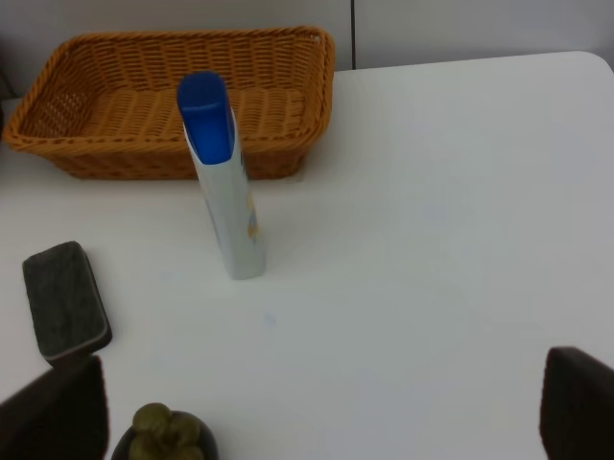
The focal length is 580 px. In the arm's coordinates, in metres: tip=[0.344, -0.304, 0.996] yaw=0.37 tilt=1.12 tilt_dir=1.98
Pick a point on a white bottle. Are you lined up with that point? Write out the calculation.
White bottle: pixel (209, 124)
Spot straight below the gripper: below the image
Offset right in the image ≈ -0.064 m
Offset up in the image ≈ 0.230 m
Image right, in the arm's axes = (cos(yaw), sin(yaw)) = (cos(0.37), sin(0.37)) = (0.932, 0.362)
Image up, in the arm's axes = (-sin(yaw), cos(yaw)) = (-0.362, 0.932)
Move = offset right × image right + offset up × image up = -0.064 × (0.932, 0.362) + 0.230 × (-0.362, 0.932) = (-0.143, 0.191) m
Target = tip + move = (0.344, -0.304) + (-0.143, 0.191) = (0.201, -0.113) m
Length of the move = √((-0.143)² + 0.191²) = 0.239 m
Lined up (within 0.02 m)? 0.239 ≥ 0.02, so no
